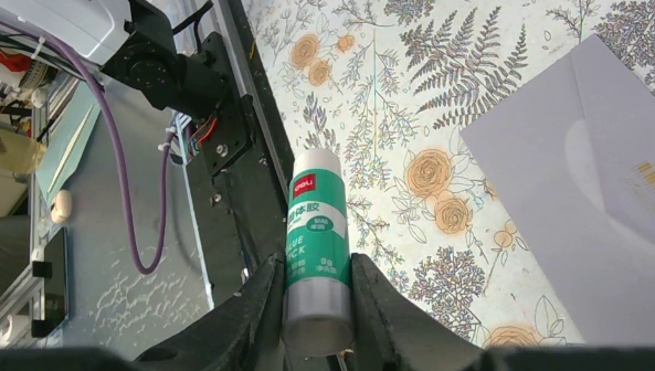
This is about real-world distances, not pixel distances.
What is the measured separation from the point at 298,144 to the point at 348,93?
72 millimetres

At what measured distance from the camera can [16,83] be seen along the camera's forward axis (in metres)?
1.006

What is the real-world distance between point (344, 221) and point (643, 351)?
0.119 m

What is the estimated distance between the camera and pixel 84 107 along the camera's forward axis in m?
0.862

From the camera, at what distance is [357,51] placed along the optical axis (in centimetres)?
46.4

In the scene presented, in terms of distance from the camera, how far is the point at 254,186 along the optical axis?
505 millimetres

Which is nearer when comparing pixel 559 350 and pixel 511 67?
pixel 559 350

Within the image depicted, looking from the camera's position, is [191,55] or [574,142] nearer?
[574,142]

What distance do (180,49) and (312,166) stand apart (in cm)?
57.9

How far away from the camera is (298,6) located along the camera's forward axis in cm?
54.1

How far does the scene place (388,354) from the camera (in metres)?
0.073

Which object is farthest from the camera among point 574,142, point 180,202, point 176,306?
point 180,202

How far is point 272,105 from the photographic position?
0.527 metres

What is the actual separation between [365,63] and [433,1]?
0.261 ft

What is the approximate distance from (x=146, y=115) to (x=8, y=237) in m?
1.081

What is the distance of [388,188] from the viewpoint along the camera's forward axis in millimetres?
400

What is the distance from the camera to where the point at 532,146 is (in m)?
0.330

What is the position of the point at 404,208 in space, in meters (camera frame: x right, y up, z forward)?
(0.062, -0.018, 0.384)

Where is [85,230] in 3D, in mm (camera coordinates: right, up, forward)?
(-380, -70, 739)

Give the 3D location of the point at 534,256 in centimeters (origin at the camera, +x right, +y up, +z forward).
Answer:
(13.4, -4.7, 31.0)

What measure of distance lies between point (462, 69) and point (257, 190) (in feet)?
0.772

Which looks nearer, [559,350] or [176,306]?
[559,350]

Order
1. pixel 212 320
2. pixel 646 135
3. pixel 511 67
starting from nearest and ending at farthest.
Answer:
pixel 212 320
pixel 646 135
pixel 511 67
